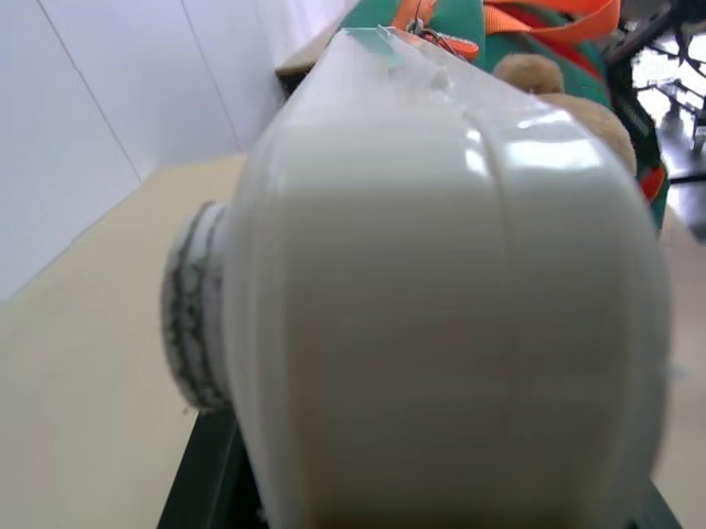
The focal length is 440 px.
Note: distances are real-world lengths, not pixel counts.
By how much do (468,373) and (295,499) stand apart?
0.03 meters

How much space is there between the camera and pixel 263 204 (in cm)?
6.5

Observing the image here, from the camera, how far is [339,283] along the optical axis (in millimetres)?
62

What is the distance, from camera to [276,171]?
6.6 centimetres

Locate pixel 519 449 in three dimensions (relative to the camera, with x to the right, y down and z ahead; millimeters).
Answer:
(25, 27, 64)

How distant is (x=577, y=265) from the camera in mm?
61

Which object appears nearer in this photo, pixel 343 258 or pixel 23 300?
pixel 343 258

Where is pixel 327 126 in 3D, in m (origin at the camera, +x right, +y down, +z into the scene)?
(-0.004, -0.024, 0.073)

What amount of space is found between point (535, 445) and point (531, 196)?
37mm

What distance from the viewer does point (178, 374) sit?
0.07 m

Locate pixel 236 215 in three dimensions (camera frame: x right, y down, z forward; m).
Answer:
(-0.018, -0.008, 0.067)

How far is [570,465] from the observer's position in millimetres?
63

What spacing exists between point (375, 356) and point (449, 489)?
0.02 meters

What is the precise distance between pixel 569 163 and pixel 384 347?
0.127 feet

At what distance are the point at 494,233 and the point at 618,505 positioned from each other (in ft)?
0.15

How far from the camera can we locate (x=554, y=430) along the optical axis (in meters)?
0.06

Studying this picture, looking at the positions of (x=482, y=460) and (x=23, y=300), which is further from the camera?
(x=23, y=300)

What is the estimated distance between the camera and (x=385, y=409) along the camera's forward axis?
0.06m

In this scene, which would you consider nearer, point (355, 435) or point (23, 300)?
point (355, 435)

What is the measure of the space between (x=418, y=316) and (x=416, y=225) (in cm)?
1.3

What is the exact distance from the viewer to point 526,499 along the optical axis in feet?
0.21
